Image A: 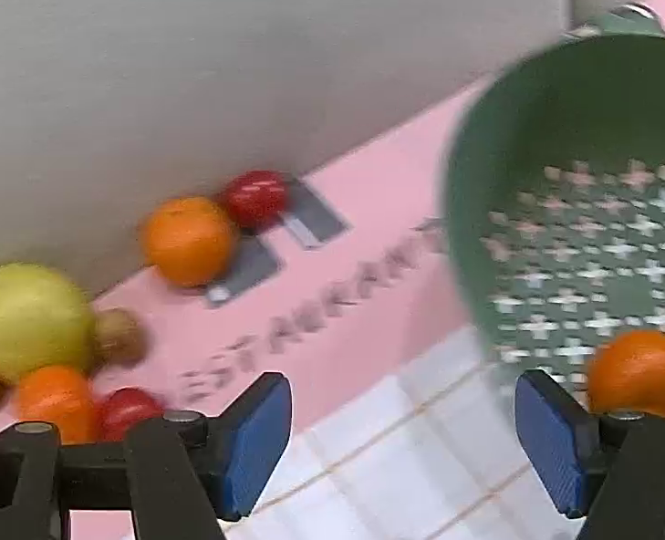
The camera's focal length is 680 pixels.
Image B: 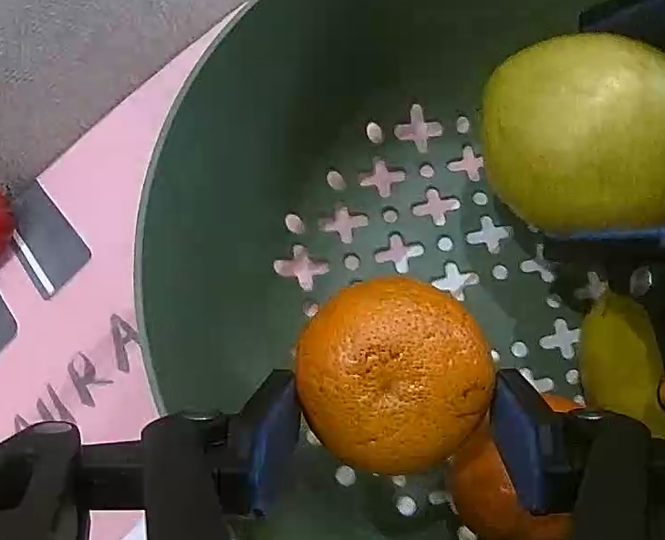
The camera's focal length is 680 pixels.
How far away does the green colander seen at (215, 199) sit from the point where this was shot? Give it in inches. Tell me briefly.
Around 7 inches.
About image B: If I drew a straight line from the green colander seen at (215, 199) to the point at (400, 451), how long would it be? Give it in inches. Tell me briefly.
It comes to 3 inches.
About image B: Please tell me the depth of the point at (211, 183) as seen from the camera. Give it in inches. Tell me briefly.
7 inches, roughly.
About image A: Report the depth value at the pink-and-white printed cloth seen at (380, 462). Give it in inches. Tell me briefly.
The depth is 11 inches.
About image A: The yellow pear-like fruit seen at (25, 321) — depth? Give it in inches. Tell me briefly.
Roughly 12 inches from the viewpoint.
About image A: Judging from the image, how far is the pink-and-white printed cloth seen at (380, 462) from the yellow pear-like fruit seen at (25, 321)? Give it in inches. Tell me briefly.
Around 7 inches, point to point.
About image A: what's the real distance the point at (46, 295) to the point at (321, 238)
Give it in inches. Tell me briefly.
I get 6 inches.
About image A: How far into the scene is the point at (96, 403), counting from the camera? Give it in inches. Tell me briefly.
11 inches, roughly.
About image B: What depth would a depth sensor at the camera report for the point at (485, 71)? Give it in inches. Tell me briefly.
Looks like 9 inches.
